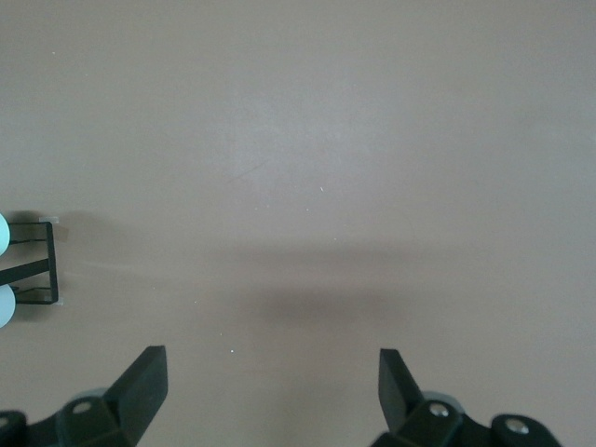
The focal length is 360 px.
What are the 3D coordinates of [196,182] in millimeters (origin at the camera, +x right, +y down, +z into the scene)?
(-161, -65, 556)

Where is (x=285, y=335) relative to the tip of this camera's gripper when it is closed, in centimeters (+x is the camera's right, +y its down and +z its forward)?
(-1.3, 11.9, 41.7)

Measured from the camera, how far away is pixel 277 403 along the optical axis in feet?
1.95

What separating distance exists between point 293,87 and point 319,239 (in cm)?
23.4

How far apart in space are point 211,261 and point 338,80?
33.7cm

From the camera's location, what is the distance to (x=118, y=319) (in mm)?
584

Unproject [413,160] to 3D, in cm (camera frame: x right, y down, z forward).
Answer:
(17.0, -9.7, 54.5)

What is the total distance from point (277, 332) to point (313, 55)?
43.1cm

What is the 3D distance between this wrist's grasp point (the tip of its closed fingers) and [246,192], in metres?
0.41

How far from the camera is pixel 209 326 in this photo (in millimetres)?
582

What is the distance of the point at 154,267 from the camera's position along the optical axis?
1.879 ft

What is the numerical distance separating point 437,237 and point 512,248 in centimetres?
11.9

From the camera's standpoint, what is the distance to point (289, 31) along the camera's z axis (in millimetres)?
528

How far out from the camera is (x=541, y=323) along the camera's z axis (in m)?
0.57

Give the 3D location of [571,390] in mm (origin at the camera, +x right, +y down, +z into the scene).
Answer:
(440, 269, 580)

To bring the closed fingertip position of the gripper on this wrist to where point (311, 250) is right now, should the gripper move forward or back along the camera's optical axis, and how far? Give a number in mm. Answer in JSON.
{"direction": "forward", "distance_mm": 400}

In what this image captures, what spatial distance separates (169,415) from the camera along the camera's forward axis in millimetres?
601

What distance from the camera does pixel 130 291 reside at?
0.58m

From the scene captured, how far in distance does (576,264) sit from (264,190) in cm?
50.0

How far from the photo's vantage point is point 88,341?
589mm

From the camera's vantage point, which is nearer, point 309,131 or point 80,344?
point 309,131

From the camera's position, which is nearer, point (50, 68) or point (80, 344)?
point (50, 68)

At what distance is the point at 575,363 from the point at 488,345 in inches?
5.69

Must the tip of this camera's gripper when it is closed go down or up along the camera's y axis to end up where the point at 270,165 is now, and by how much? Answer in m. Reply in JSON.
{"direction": "up", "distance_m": 0.151}
